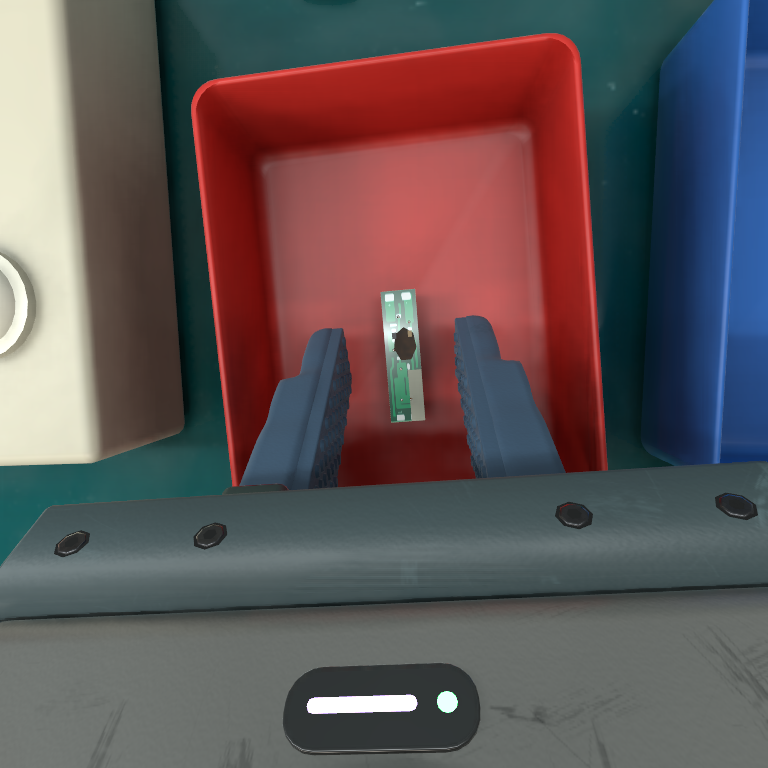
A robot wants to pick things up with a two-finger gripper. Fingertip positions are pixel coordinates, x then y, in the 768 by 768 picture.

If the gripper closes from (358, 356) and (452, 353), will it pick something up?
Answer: Yes

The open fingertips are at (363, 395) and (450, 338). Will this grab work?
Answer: Yes

